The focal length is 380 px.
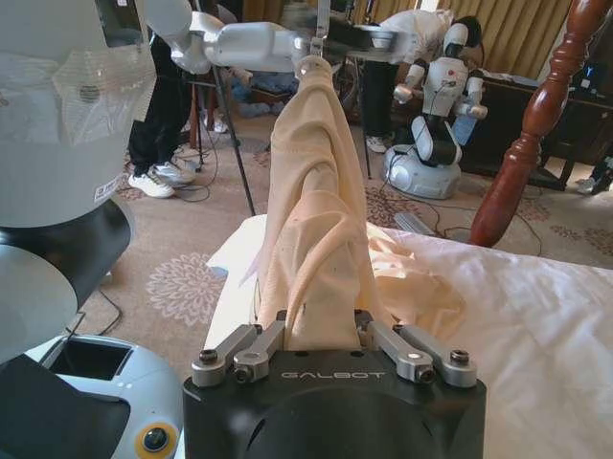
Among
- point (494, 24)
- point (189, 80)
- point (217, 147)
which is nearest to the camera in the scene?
point (189, 80)

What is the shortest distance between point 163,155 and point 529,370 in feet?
6.73

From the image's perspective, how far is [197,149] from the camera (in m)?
2.77

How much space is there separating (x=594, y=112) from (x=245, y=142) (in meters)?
2.93

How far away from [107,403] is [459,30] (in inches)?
114.88

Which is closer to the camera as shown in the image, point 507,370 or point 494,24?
point 507,370

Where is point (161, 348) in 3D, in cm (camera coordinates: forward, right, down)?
(127.1, -47.9, 39.9)

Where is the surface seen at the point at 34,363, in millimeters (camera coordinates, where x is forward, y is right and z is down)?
(732, -527, 262)

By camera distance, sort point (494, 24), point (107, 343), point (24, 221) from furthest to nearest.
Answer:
point (494, 24), point (107, 343), point (24, 221)

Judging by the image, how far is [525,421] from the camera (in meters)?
0.55

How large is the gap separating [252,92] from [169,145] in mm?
1940

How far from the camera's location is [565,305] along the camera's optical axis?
80.0cm

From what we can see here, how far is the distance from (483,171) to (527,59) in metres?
2.29

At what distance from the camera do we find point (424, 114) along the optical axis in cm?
282.8

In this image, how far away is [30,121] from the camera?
0.34 metres

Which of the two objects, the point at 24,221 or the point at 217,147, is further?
the point at 217,147

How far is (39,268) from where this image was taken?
43.9 centimetres

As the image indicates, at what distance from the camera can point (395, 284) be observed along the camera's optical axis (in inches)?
26.58

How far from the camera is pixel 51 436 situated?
0.70 meters

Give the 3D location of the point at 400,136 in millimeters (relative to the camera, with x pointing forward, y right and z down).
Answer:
(3239, 853, -826)

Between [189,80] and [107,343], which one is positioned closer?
[107,343]

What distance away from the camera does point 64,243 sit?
0.47 meters

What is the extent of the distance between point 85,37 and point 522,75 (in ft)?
18.20
